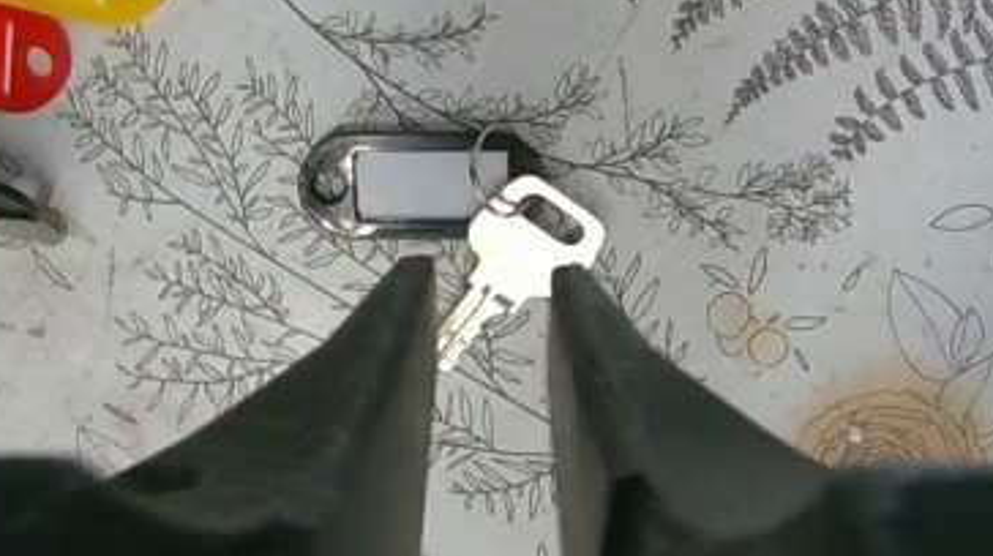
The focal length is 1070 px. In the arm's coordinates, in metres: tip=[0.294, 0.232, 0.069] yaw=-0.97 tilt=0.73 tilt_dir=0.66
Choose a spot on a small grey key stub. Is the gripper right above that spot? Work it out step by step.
Small grey key stub: pixel (519, 252)
Going straight down, the gripper lands at: (510, 201)
Gap right in the picture: about 0.002 m
Gap up in the picture: about -0.010 m
Picture right, in the arm's axes = (cos(yaw), sin(yaw)) = (cos(-0.97), sin(-0.97)) = (0.565, -0.825)
Picture up, in the arm's axes = (-sin(yaw), cos(yaw)) = (0.825, 0.565)
Move = gap right * picture right + gap up * picture up = 0.002 * (0.565, -0.825) + (-0.010) * (0.825, 0.565) = (-0.007, -0.007) m
New position = tip + move = (0.294, 0.232) + (-0.007, -0.007) = (0.287, 0.225) m
Length of the move = sqrt((-0.007)^2 + (-0.007)^2) = 0.010 m
Lined up (within 0.02 m)? 0.010 < 0.02, so yes
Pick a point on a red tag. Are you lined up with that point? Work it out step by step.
Red tag: pixel (4, 58)
Going straight down, the gripper lands at: (510, 201)
Gap right in the picture: about -0.099 m
Gap up in the picture: about 0.029 m
Picture right, in the arm's axes = (cos(yaw), sin(yaw)) = (cos(-0.97), sin(-0.97)) = (0.565, -0.825)
Picture up, in the arm's axes = (-sin(yaw), cos(yaw)) = (0.825, 0.565)
Move = gap right * picture right + gap up * picture up = -0.099 * (0.565, -0.825) + 0.029 * (0.825, 0.565) = (-0.032, 0.098) m
New position = tip + move = (0.294, 0.232) + (-0.032, 0.098) = (0.262, 0.330) m
Length of the move = sqrt((-0.032)^2 + 0.098^2) = 0.103 m
Lined up (within 0.02 m)? 0.103 >= 0.02, so no
